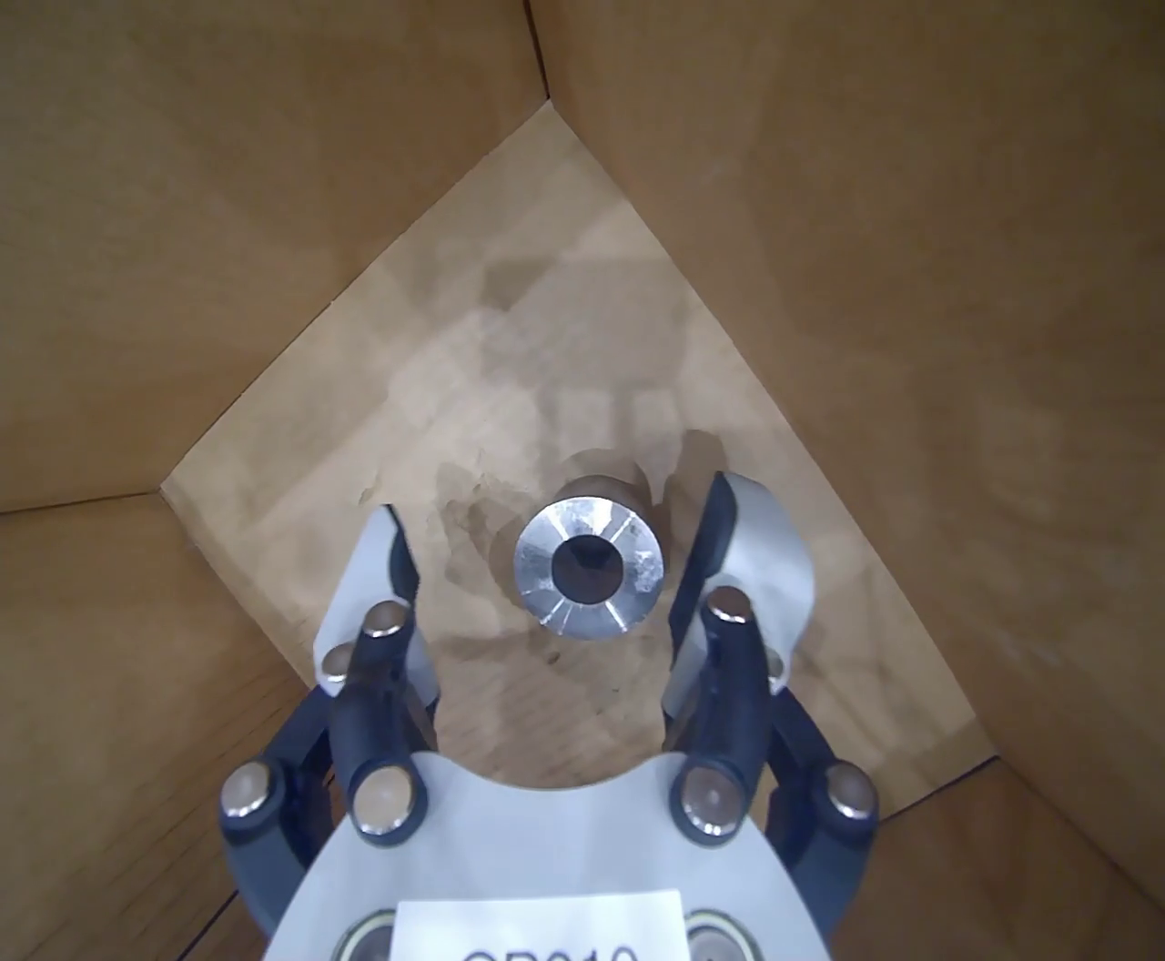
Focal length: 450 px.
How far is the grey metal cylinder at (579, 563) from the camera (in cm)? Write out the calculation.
Real span ≈ 3.8 cm
Edge pixels: (517, 586), (656, 536)
Apparent span = √((656 - 517)² + (586 - 536)²) = 148 px
Depth = focal length × real span / apparent span = 450 × 3.8 / 148 = 11.6 cm
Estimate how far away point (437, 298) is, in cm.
15.8
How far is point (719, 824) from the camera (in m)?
0.053
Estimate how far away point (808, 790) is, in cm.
7.2
